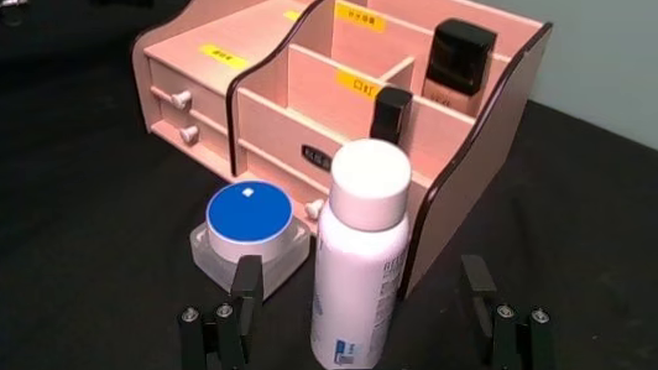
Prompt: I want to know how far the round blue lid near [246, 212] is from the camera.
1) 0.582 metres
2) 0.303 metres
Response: 2) 0.303 metres

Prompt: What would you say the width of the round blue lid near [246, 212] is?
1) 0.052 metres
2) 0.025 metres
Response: 1) 0.052 metres

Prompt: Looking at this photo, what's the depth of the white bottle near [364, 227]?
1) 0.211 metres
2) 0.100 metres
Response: 1) 0.211 metres

